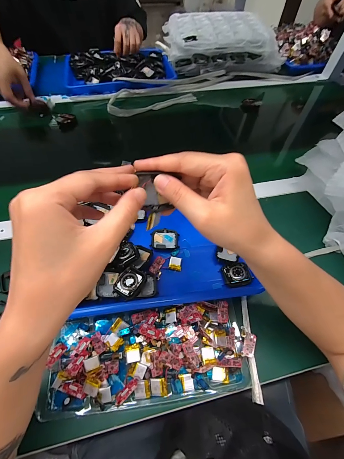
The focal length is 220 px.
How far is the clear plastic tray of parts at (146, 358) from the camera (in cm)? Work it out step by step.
Edges: (46, 371), (254, 350)
True span: about 27.4 cm
Apparent span = sqrt((254 - 46)^2 + (371 - 350)^2) = 209 px
Depth = focal length * true span / apparent span = 220 * 27.4 / 209 = 28.8 cm
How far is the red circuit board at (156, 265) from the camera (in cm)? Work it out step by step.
Edges: (161, 256), (152, 273)
True span: about 3.0 cm
Apparent span = sqrt((161 - 152)^2 + (273 - 256)^2) = 19 px
Depth = focal length * true span / apparent span = 220 * 3.0 / 19 = 34.7 cm
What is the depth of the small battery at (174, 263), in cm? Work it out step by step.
Edges: (175, 256), (175, 271)
True span: about 2.3 cm
Apparent span = 271 - 256 = 15 px
Depth = focal length * true span / apparent span = 220 * 2.3 / 15 = 33.7 cm
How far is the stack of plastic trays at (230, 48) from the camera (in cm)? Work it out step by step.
Edges: (165, 44), (276, 40)
True span: about 36.5 cm
Apparent span = sqrt((276 - 165)^2 + (44 - 40)^2) = 111 px
Depth = focal length * true span / apparent span = 220 * 36.5 / 111 = 72.3 cm
